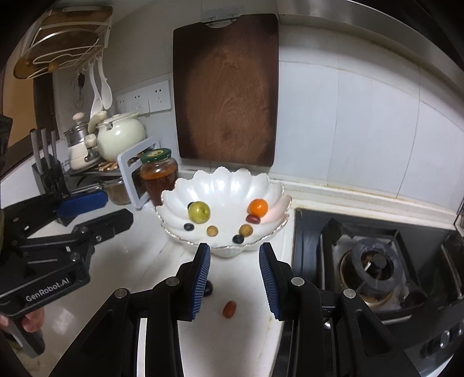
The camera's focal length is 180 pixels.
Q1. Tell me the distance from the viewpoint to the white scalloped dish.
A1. around 48 cm

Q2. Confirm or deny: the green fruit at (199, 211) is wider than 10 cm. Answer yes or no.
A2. no

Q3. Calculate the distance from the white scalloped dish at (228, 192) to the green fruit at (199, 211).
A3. around 13 cm

